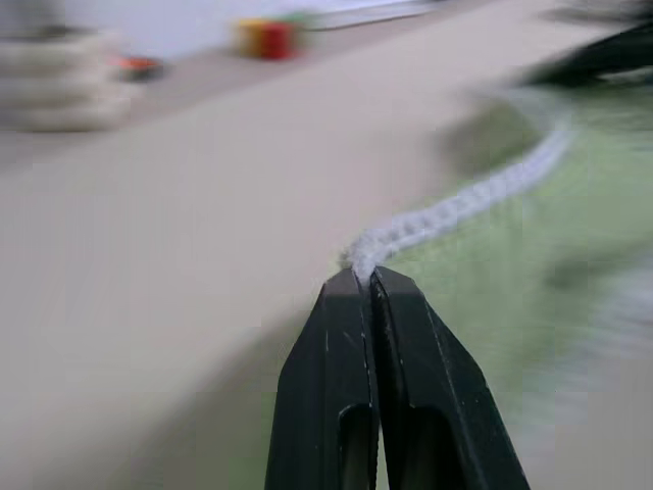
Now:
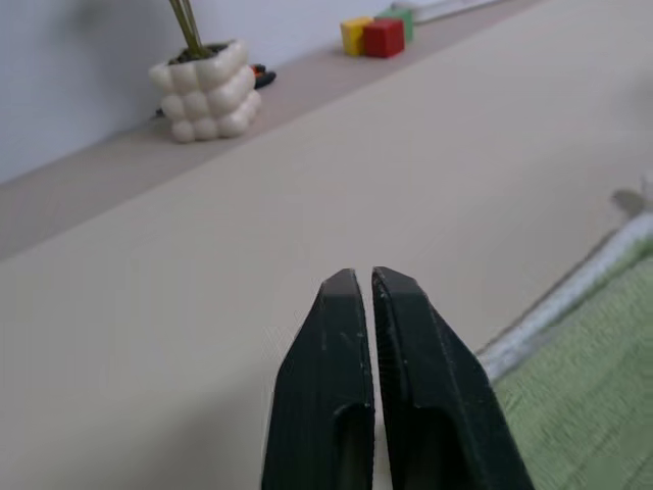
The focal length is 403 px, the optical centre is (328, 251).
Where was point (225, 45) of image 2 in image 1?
[94, 30]
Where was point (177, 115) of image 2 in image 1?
[29, 101]
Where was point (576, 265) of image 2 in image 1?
hidden
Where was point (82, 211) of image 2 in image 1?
out of view
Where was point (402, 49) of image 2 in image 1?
[293, 54]
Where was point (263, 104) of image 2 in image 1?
[142, 97]
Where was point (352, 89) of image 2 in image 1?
[235, 89]
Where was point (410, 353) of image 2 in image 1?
on the gripper
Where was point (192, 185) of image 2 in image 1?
[34, 177]
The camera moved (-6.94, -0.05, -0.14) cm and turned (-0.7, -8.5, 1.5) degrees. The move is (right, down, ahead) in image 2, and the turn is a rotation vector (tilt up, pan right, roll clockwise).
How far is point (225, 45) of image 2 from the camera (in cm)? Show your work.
Match in image 1: (94, 30)
Lens distortion: too large to triangulate
Depth by eye ≈ 41.0 cm
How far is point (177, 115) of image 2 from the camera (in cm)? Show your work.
Match in image 1: (29, 101)
Lens distortion: too large to triangulate
Depth by eye ≈ 41.0 cm
